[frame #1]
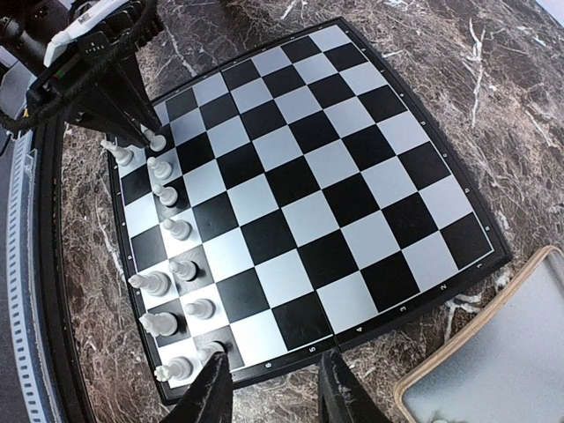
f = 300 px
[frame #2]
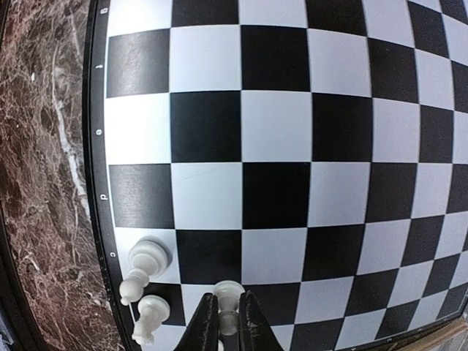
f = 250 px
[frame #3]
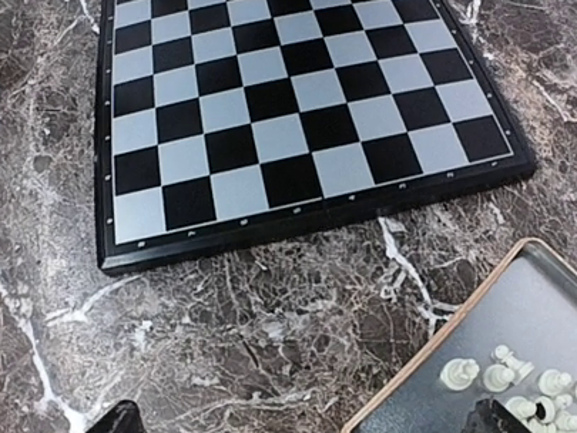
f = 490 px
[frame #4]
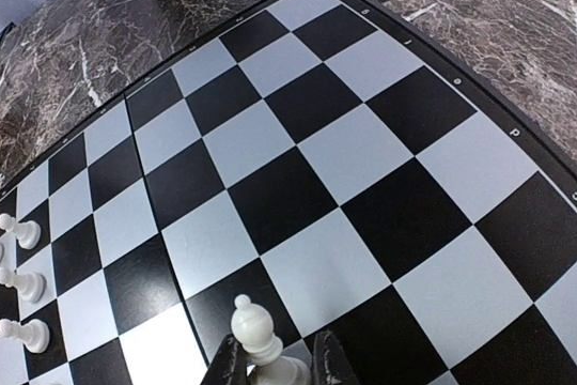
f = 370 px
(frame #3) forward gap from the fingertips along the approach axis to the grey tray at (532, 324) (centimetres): 14
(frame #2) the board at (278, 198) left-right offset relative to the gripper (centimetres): right by 2
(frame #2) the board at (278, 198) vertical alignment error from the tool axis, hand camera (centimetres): up by 3
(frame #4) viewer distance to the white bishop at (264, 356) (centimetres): 8
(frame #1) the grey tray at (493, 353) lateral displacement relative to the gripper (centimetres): right by 16
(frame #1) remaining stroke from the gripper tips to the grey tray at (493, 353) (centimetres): 4
